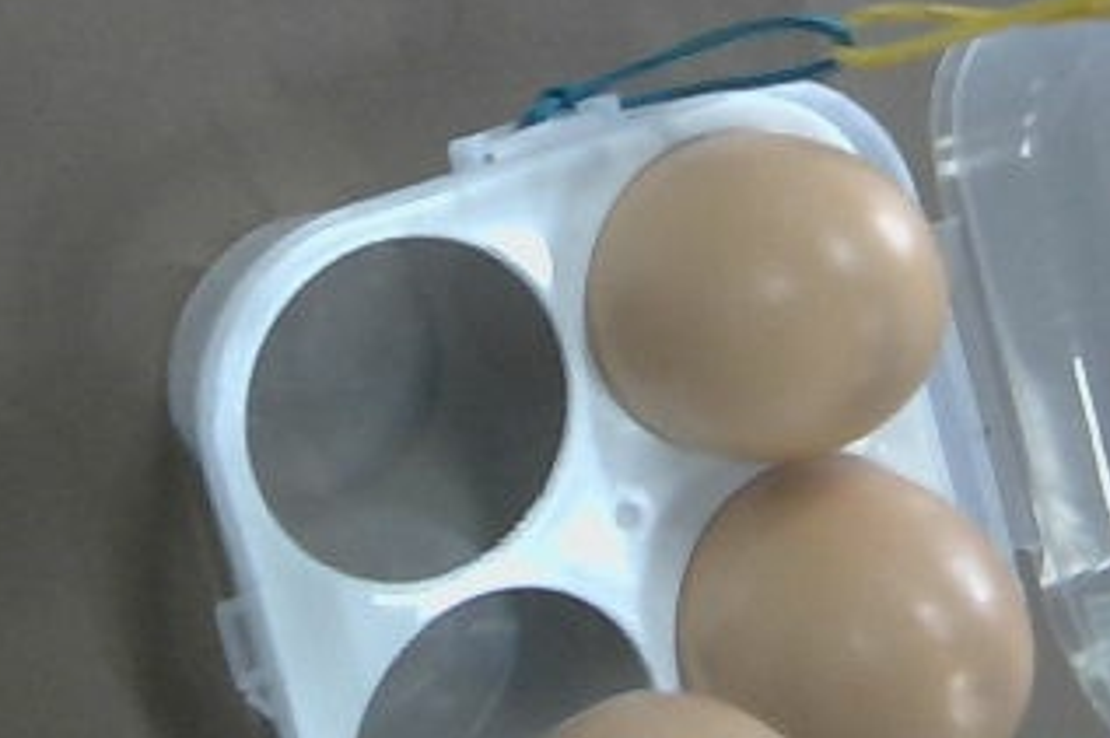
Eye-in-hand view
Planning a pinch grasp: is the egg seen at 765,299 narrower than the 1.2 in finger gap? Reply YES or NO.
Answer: NO.
